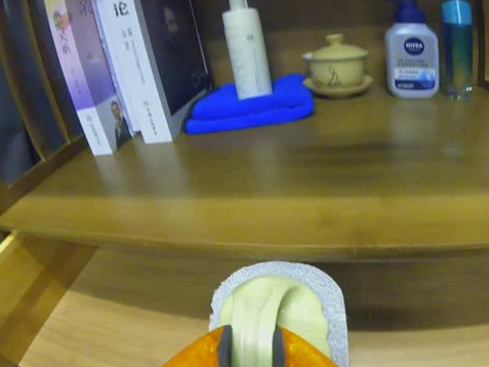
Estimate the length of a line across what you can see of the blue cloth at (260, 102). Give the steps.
True size ~ 12.7 cm
Opposite edges: (191, 114), (311, 94)
Size in the image = sqrt((311 - 191)**2 + (114 - 94)**2) = 122 px
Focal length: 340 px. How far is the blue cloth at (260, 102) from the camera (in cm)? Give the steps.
Distance from the camera = focal length * true size / size in the image = 340 * 12.7 / 122 = 35.4 cm
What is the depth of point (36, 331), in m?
0.269
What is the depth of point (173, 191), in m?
0.252
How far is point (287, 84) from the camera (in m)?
0.392
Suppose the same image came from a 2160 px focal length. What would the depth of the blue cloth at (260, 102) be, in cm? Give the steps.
Distance from the camera = focal length * true size / size in the image = 2160 * 12.7 / 122 = 224.9 cm
